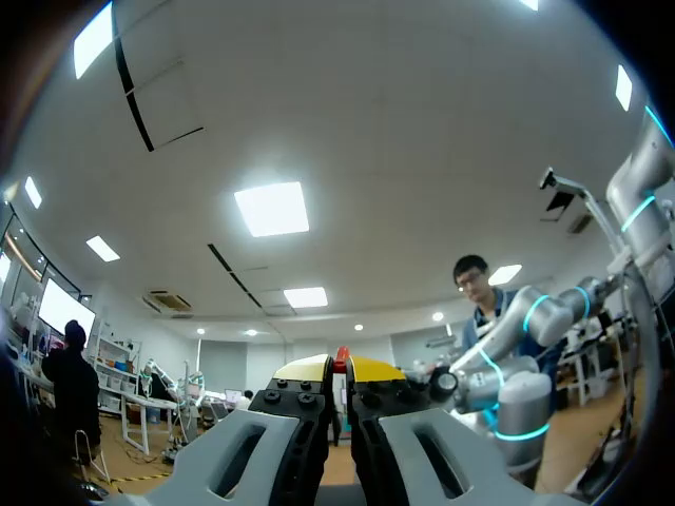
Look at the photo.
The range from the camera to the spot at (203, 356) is 5.0 metres.
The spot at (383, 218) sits 2.2 metres from the camera.
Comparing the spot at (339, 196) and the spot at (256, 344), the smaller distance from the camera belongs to the spot at (339, 196).
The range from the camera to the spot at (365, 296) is 3.6 metres.
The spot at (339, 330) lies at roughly 4.6 metres from the camera.
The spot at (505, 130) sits 1.3 metres from the camera.
